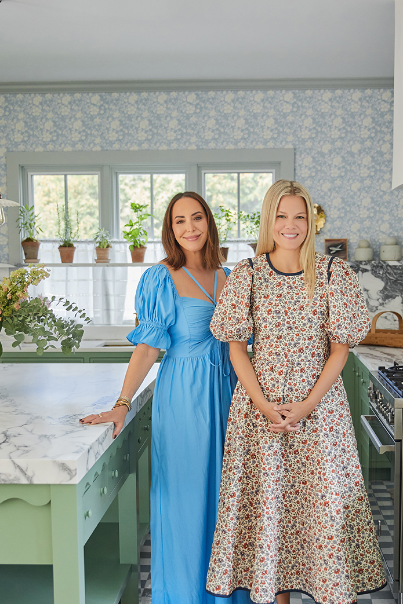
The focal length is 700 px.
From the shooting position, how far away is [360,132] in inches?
195

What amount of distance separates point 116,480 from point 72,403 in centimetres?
30

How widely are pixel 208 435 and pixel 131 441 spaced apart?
0.28m

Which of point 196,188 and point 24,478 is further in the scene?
point 196,188

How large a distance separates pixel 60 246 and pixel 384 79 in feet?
8.41

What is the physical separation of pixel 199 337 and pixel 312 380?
1.46ft

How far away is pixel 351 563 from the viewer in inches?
83.1

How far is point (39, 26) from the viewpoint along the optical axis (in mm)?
3862

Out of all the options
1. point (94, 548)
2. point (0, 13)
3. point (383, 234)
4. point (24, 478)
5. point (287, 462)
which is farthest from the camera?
point (383, 234)

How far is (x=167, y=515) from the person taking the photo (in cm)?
234

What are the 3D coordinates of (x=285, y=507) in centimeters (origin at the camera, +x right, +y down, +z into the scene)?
(27, 65, 216)

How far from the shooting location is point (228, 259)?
17.2ft

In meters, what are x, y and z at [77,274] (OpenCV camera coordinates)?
(-0.93, -0.20, 5.29)

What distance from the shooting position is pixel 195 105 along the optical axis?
5.06 meters

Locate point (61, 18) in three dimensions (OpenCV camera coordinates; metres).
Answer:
(-0.72, -1.45, 3.73)

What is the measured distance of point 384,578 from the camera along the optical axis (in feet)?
6.99

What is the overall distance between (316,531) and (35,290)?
3741 millimetres

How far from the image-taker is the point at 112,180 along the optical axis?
5208 millimetres

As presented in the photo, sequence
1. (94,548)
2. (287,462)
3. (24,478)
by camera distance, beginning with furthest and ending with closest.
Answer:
(94,548) → (287,462) → (24,478)

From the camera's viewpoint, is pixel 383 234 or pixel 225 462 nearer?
pixel 225 462

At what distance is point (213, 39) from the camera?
159 inches

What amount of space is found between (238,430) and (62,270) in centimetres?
339

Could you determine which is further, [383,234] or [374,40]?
[383,234]
